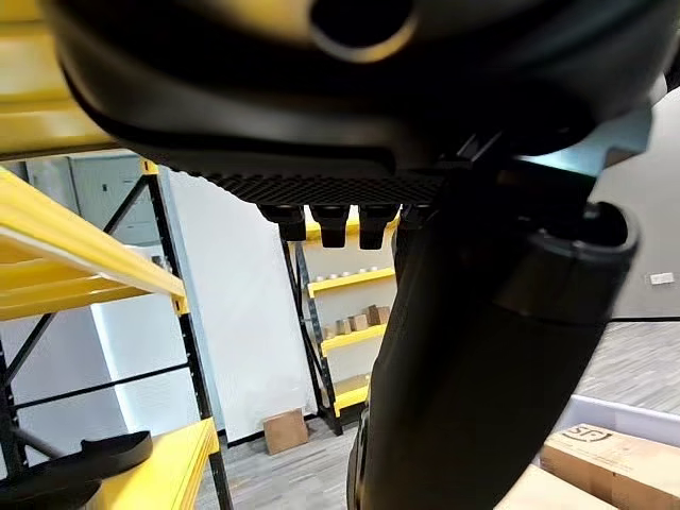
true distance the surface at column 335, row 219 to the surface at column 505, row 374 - 9 centimeters
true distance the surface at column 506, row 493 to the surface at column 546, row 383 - 3 centimeters
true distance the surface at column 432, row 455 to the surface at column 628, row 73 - 8 centimeters
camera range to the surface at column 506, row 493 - 8 centimeters
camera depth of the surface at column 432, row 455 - 7 centimeters
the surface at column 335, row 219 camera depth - 13 centimeters
